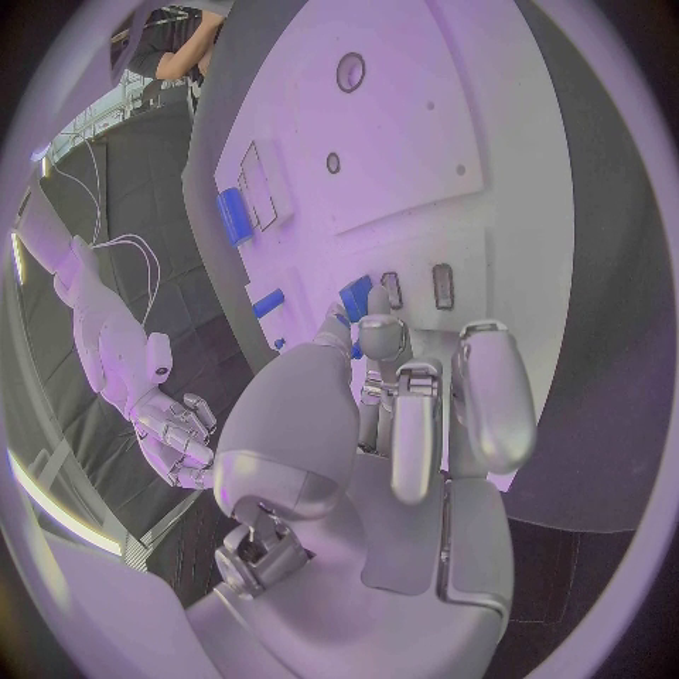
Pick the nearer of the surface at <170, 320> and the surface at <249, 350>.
The surface at <249, 350>.
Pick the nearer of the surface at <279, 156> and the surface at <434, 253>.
The surface at <434, 253>.
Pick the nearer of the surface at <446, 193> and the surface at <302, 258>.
The surface at <446, 193>.
